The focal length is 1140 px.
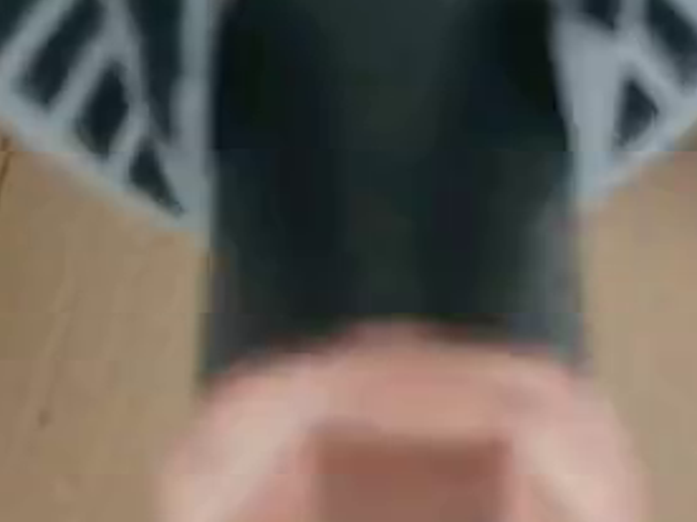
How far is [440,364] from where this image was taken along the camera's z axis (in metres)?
0.093

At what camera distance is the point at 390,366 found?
92 mm

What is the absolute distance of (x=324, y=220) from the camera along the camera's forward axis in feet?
0.334

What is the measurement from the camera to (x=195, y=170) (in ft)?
0.394

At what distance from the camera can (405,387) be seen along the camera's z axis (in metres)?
0.092

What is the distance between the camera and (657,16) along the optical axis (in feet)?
0.347

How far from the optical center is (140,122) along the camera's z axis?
4.51 inches

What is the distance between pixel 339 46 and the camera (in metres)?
0.113

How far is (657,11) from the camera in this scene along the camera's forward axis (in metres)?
0.105
